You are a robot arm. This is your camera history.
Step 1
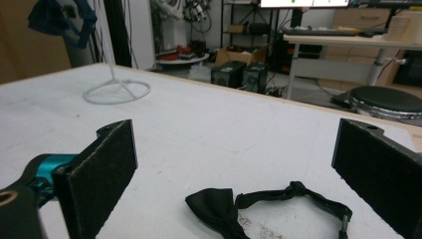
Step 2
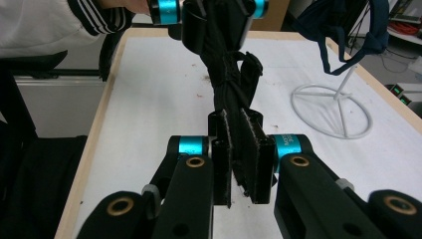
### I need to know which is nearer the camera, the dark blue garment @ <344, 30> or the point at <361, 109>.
the dark blue garment @ <344, 30>

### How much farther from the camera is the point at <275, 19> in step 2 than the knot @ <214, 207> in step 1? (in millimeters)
1522 mm

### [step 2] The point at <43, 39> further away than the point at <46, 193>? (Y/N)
N

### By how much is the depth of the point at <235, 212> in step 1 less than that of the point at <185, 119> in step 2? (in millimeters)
145 mm

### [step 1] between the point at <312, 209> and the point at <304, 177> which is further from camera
the point at <304, 177>

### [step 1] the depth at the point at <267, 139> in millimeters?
314 mm

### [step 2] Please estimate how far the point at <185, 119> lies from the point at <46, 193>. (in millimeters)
254 mm

